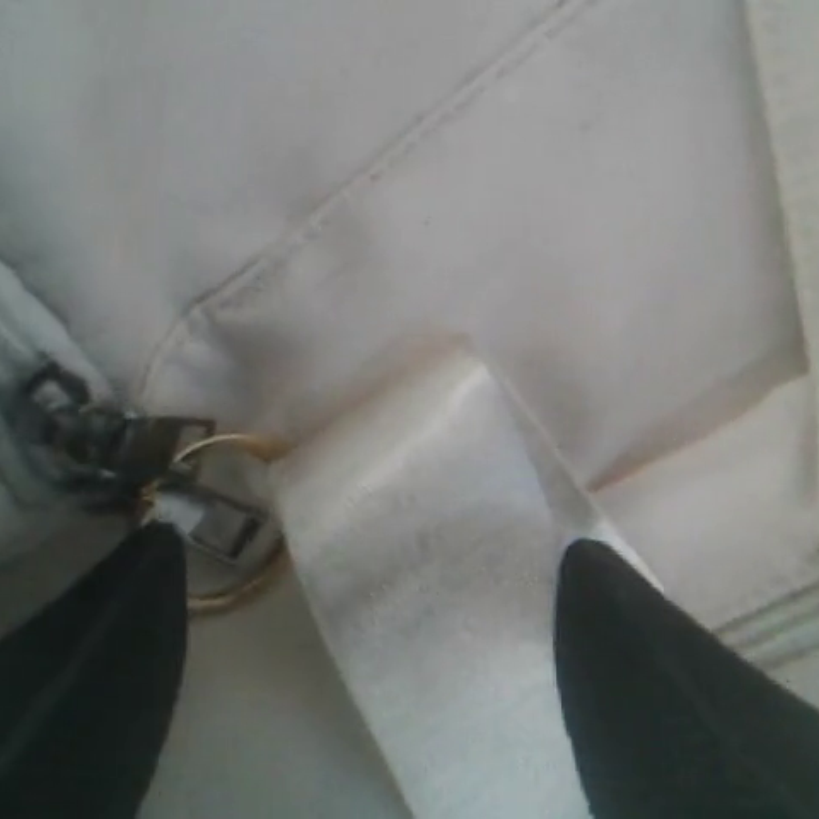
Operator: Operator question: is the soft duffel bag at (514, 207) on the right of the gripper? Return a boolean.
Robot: true
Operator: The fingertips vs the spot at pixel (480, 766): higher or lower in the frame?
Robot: higher
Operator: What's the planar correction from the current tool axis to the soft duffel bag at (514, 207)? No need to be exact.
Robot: 2cm right / 5cm up
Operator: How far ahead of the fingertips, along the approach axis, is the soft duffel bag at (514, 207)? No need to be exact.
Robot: 3cm
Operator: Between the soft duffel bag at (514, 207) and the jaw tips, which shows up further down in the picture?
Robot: the jaw tips
